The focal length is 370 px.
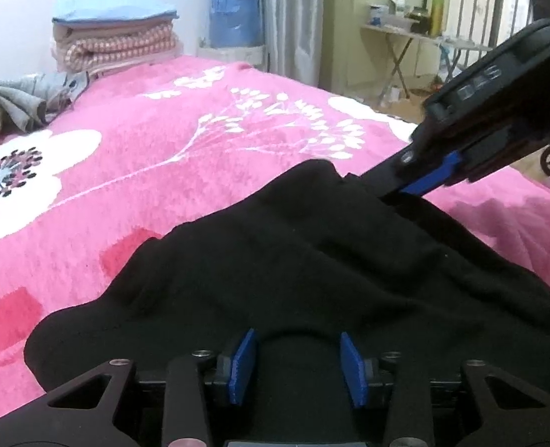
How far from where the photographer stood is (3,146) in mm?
380

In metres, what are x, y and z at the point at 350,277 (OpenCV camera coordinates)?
(0.033, 0.023, 0.159)

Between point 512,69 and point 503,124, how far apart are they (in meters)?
0.038

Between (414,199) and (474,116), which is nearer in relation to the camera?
(474,116)

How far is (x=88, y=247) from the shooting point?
22.2cm

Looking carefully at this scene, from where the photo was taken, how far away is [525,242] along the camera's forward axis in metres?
0.217

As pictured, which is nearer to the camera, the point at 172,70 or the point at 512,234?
the point at 512,234

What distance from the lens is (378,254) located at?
0.165 meters

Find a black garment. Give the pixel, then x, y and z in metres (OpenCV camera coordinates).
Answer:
(297, 271), at (0.010, 0.021, 0.162)

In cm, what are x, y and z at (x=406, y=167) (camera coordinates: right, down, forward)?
(6.8, -3.0, 18.6)

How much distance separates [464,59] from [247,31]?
6.312ft

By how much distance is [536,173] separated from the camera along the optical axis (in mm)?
1448

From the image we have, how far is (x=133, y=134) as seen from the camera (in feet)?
1.182

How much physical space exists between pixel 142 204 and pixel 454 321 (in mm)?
216

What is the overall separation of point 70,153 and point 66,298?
20.9 cm

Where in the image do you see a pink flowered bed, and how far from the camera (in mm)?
[246, 162], 304 mm

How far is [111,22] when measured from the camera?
56.5 centimetres

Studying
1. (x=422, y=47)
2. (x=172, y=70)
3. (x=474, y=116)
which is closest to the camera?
(x=474, y=116)

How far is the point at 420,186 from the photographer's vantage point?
19.5 cm
